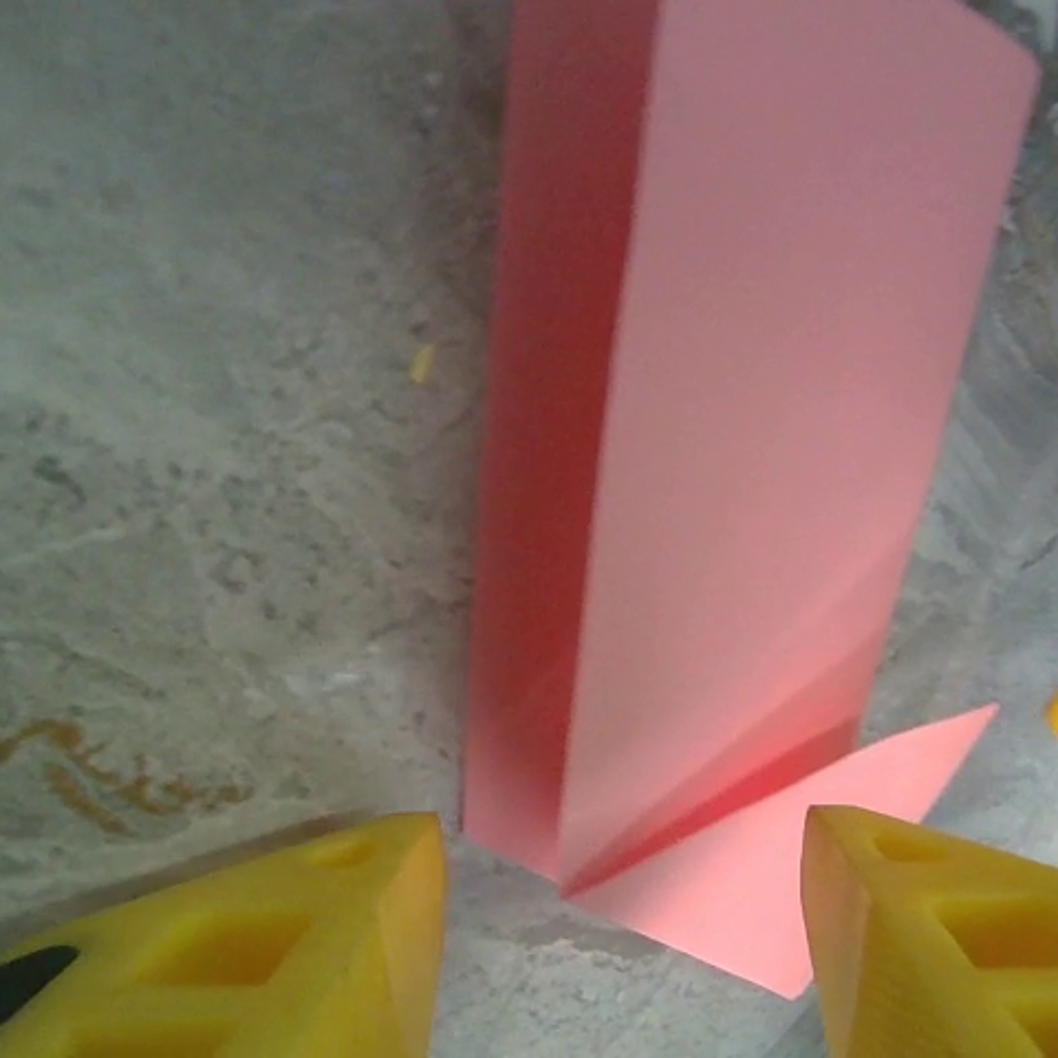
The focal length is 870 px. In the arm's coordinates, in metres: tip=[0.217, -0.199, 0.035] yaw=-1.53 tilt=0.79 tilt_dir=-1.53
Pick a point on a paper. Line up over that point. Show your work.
Paper: pixel (754, 192)
Spot straight below the gripper: (544, 799)
Offset right in the picture ≈ 0.033 m
Offset up in the picture ≈ 0.064 m
Picture right, in the arm's axes = (cos(yaw), sin(yaw)) = (cos(-1.53), sin(-1.53)) = (0.041, -0.999)
Picture up, in the arm's axes = (-sin(yaw), cos(yaw)) = (0.999, 0.041)
Move = offset right * picture right + offset up * picture up = 0.033 * (0.041, -0.999) + 0.064 * (0.999, 0.041) = (0.065, -0.030) m
Goal = tip + move = (0.217, -0.199) + (0.065, -0.030) = (0.282, -0.229) m
Distance to move = sqrt(0.065^2 + (-0.030)^2) = 0.072 m
Lined up already (within 0.02 m)? 0.072 >= 0.02, so no
